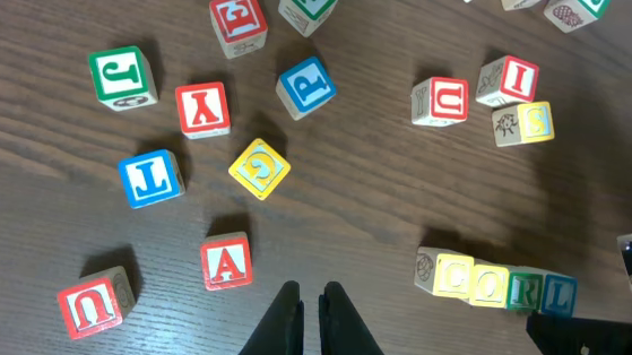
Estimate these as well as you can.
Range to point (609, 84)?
~33.6 centimetres.

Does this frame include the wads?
No.

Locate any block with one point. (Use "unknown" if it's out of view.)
(225, 263)

